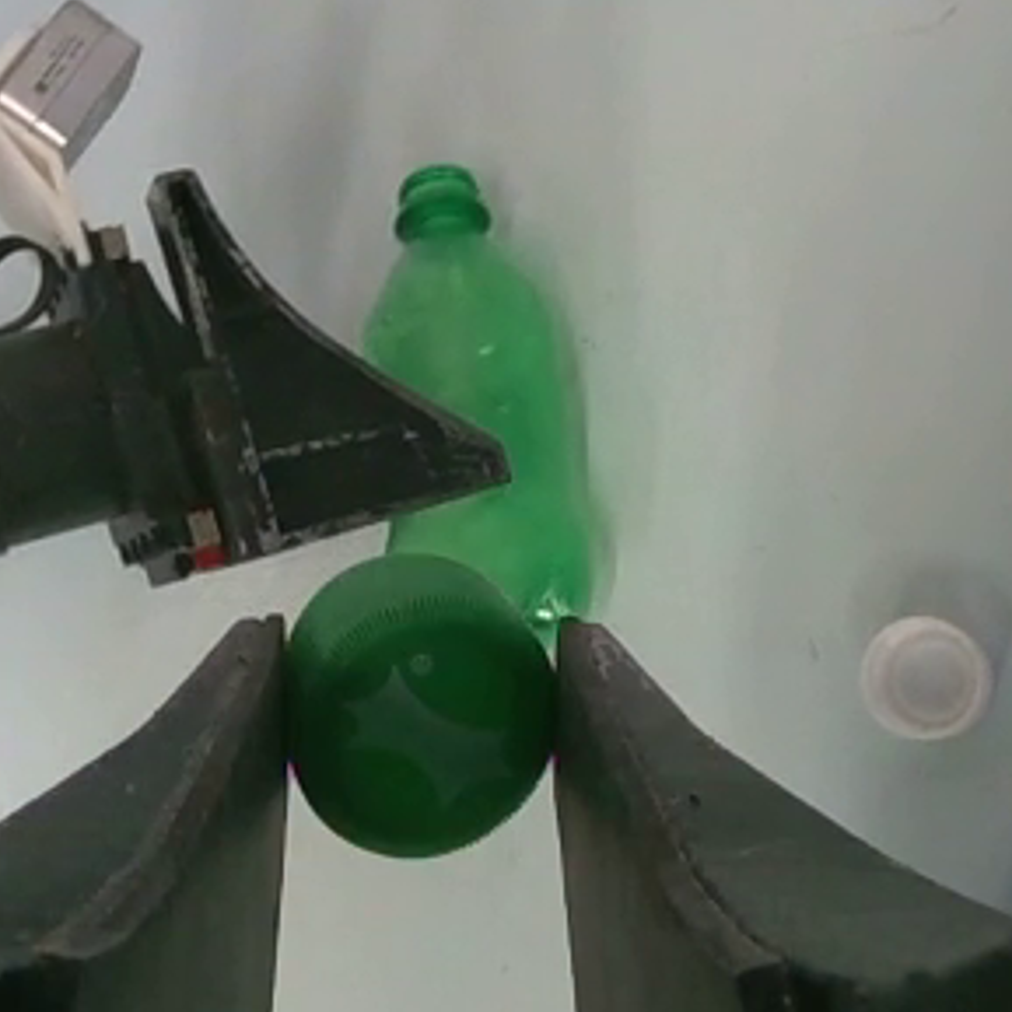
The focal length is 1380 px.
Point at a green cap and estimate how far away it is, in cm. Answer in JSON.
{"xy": [414, 667], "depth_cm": 13.8}
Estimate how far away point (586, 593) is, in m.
0.412
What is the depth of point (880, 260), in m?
0.389
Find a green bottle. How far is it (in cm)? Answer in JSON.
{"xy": [463, 327], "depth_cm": 42.2}
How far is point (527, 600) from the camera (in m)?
0.403
